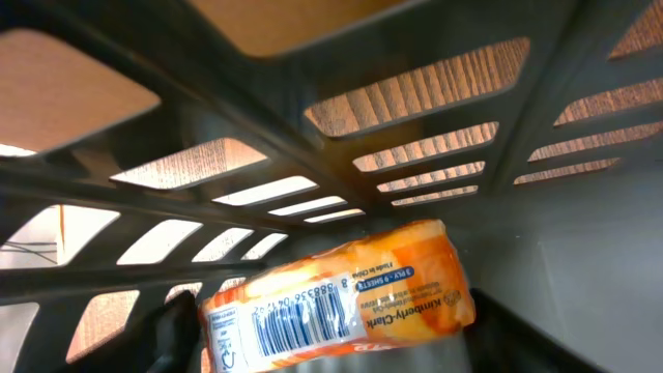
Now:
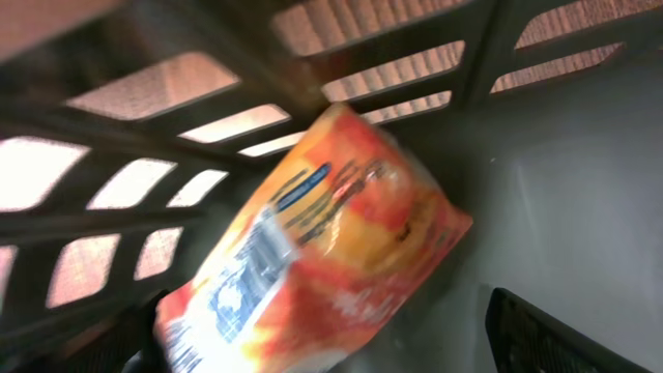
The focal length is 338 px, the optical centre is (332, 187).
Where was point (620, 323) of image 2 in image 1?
out of view
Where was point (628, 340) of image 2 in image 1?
out of view
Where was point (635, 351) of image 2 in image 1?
out of view
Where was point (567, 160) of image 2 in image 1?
[586, 242]
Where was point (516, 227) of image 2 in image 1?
[540, 298]
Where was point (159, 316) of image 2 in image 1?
moved
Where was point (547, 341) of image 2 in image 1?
on the gripper
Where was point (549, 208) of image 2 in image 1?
[571, 284]
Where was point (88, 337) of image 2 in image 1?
on the gripper
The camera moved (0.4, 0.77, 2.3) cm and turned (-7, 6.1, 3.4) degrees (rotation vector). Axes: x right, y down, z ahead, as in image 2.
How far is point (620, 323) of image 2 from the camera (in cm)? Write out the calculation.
Match in image 1: out of view, so can't triangulate
Estimated depth ~ 9.9 cm
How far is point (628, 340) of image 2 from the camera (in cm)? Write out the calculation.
Match in image 1: out of view, so can't triangulate
Estimated depth ~ 9.8 cm
